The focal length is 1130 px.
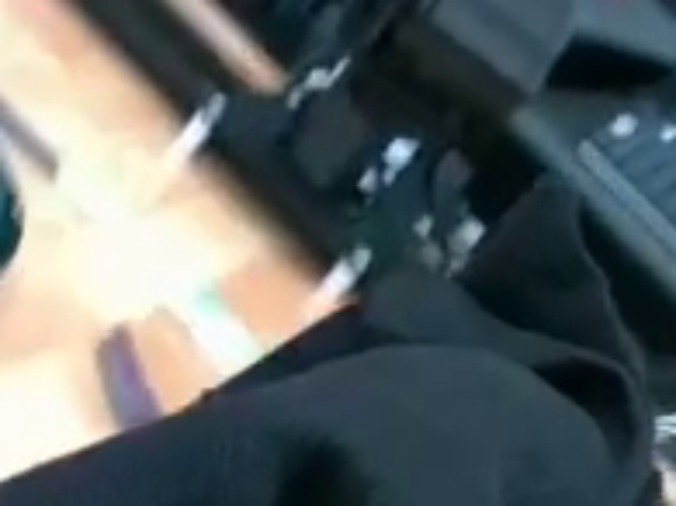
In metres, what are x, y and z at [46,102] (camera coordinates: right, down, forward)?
(-0.135, -0.069, 0.522)

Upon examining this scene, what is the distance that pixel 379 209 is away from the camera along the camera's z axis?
2.018ft

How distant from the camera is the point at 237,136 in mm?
599

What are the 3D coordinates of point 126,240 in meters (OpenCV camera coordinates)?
(-0.091, -0.005, 0.480)

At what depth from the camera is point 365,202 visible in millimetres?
613

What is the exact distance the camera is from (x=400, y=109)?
58.6cm

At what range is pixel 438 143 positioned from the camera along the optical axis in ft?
1.966

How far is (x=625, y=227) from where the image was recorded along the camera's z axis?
86.6cm

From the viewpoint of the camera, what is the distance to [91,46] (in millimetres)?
602

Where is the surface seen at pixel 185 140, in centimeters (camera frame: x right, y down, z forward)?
(-8.1, -5.8, 59.2)

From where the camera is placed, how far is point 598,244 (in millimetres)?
866

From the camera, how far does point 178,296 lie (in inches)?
18.72

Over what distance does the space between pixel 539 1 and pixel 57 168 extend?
237 mm
